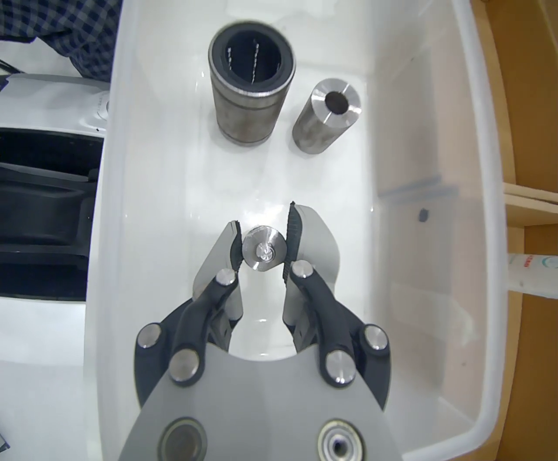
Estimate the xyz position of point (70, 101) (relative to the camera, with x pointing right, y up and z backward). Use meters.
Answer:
(-0.389, 0.240, -0.380)

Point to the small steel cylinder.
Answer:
(263, 254)

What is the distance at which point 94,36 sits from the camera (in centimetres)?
29.6

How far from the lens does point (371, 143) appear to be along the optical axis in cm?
20.0

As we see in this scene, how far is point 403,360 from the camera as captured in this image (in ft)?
0.51

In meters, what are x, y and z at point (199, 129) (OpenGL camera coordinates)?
(-0.061, 0.082, -0.180)

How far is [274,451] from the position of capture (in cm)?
4.2

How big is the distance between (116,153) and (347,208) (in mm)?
179

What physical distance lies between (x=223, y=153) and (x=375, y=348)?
0.17 m

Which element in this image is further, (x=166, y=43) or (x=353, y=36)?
(x=353, y=36)

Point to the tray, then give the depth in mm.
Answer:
[480, 261], 108 mm

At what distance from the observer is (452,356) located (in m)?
0.12

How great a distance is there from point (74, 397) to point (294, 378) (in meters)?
0.58

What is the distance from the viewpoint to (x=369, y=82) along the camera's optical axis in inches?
7.91

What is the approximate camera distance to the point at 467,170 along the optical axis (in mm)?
115

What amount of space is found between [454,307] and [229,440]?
0.15 metres

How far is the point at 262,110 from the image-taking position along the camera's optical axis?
0.429ft

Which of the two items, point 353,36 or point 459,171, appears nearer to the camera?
point 459,171

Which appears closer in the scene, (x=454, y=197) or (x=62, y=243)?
(x=454, y=197)
